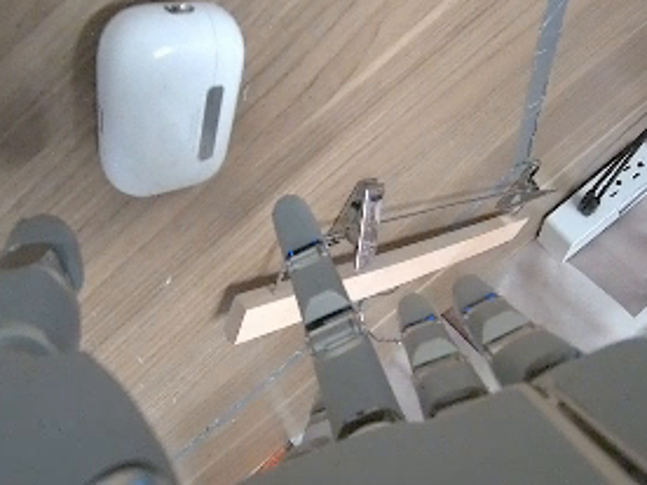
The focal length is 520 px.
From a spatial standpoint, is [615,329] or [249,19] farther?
[615,329]

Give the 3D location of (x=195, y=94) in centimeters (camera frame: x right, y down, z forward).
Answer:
(-3.8, -3.9, 15.5)

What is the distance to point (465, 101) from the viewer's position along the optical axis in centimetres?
31.2

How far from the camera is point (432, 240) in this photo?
416mm

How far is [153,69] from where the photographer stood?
144 mm

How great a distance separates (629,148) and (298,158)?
47.7cm

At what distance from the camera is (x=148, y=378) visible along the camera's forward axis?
31.2cm

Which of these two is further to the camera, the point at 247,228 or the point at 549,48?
the point at 549,48

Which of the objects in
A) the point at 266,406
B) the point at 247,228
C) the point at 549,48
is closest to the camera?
the point at 247,228

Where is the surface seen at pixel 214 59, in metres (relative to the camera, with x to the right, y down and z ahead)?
(-0.032, -0.047, 0.152)

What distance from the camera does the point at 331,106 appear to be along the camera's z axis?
0.776ft

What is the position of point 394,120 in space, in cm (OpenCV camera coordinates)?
(3.6, -5.7, 27.9)

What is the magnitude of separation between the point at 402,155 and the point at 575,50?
0.140 meters

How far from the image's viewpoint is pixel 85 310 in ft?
0.738

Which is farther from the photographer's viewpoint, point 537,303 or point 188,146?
point 537,303

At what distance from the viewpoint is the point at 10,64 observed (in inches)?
5.43

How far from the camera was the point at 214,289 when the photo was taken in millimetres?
285

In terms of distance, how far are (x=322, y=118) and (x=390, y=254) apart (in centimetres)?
15.9

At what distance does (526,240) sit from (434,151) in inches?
15.28

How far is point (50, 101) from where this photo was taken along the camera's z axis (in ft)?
0.498

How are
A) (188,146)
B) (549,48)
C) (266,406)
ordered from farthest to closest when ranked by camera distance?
(266,406), (549,48), (188,146)

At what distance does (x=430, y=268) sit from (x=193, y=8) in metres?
0.312

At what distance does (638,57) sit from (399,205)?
0.240 meters
